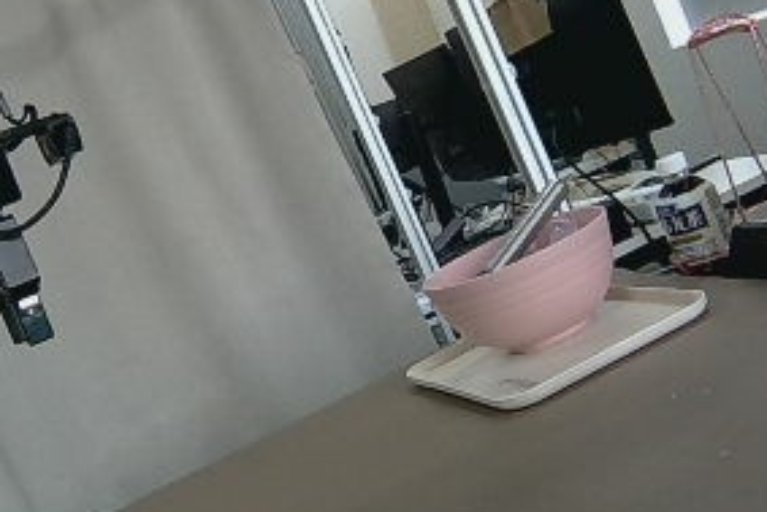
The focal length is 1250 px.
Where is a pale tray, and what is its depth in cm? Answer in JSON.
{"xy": [635, 315], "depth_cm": 117.8}
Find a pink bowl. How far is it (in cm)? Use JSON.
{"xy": [537, 302], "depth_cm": 118.3}
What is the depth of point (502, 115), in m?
1.442
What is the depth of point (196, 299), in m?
1.981
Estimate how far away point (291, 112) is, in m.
2.018
